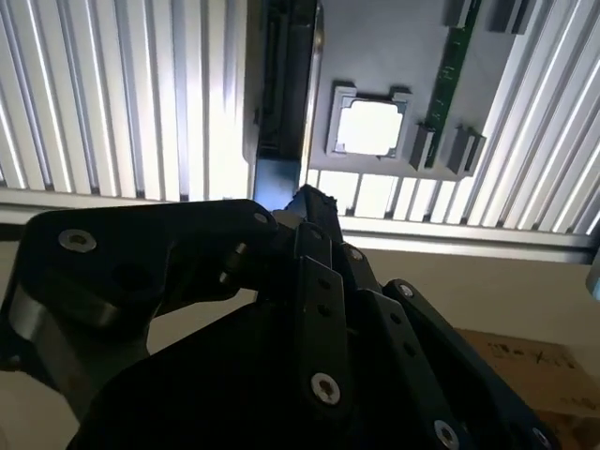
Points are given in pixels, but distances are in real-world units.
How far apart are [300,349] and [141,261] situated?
1.47 inches

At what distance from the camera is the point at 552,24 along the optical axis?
282 mm

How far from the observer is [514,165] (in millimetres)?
343

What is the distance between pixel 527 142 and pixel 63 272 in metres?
0.37

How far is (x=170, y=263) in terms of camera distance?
91mm

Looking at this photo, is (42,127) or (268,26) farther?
(42,127)

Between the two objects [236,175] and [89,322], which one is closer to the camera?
[89,322]

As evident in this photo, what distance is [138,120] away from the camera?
30.9cm

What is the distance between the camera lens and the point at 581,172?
35.0 centimetres

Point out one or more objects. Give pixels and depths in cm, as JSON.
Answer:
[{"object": "chip", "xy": [367, 127], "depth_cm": 29.8}, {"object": "disk", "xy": [281, 95], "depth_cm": 15.5}]

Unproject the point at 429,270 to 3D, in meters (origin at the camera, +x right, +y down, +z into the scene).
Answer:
(0.453, 0.164, 1.277)

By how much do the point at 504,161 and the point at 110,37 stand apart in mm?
348

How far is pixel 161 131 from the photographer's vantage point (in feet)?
1.03

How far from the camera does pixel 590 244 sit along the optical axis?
393mm

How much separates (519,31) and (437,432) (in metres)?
0.29

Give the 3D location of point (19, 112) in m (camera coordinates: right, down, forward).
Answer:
(-0.229, -0.090, 0.301)

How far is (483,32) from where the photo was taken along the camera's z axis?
0.28 metres

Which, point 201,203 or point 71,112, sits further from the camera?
point 71,112
